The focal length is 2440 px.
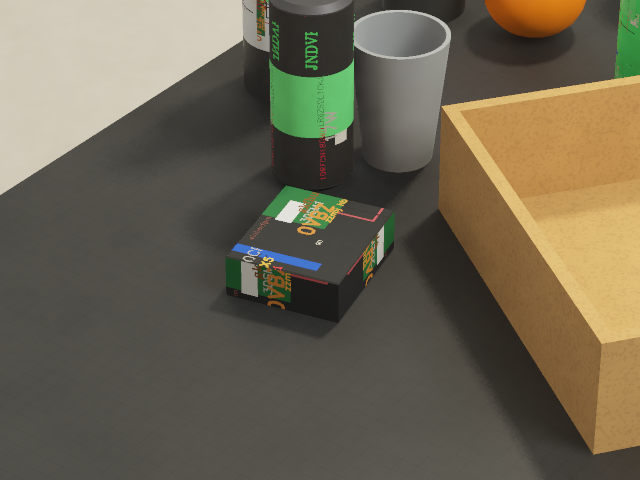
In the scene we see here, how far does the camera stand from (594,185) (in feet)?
5.114

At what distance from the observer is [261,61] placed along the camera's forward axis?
1638mm

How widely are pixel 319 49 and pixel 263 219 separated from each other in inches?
4.39

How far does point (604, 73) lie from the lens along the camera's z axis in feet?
5.532

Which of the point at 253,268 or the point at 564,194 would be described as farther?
the point at 564,194

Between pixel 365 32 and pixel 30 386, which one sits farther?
pixel 365 32

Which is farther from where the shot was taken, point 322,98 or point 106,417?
point 322,98

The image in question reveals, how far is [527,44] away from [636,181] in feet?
0.639

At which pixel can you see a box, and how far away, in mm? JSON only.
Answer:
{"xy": [310, 253], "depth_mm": 1450}

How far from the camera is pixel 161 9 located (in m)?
3.165

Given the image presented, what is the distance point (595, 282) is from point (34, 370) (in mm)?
341

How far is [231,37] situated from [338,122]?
1583mm

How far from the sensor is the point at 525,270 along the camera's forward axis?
4.583 ft

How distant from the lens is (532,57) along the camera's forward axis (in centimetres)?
170.5

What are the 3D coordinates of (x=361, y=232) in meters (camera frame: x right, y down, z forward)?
(0.025, -0.005, 1.468)

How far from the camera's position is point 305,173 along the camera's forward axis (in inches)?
60.95

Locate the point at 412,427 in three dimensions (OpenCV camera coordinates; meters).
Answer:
(0.051, 0.104, 1.356)

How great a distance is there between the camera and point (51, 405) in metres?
1.374
